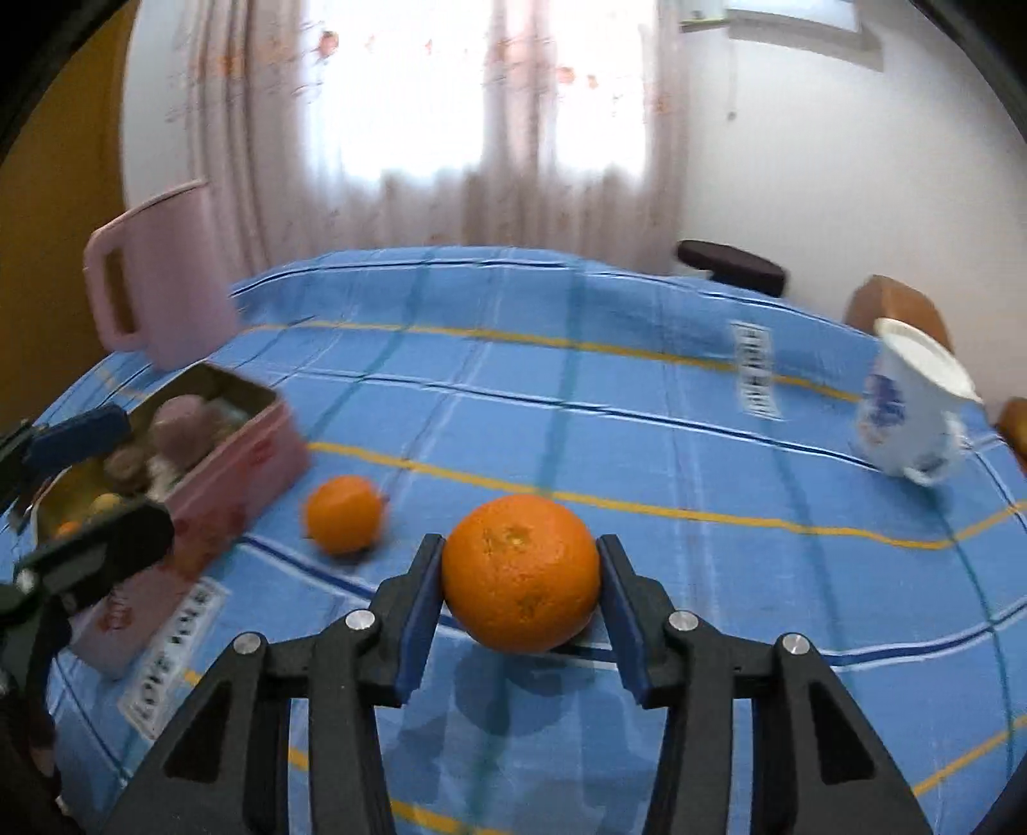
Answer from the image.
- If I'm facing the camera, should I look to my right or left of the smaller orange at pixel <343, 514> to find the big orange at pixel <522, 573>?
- left
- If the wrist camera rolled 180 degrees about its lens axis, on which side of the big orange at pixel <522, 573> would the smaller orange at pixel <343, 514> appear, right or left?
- right
